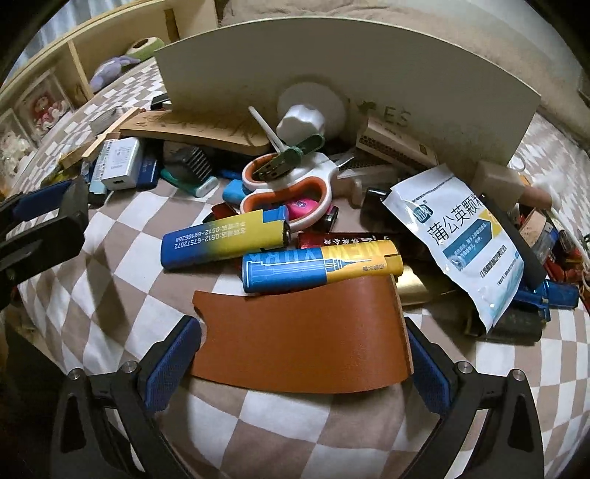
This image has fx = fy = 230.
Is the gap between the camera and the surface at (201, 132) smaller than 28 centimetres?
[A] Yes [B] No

A

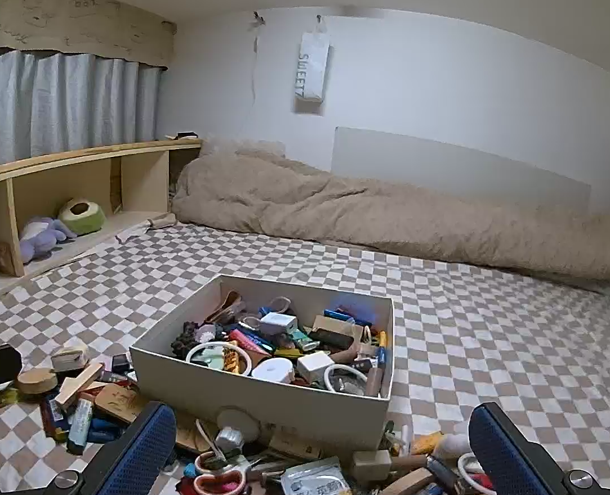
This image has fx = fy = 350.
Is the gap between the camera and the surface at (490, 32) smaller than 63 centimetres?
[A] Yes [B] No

B

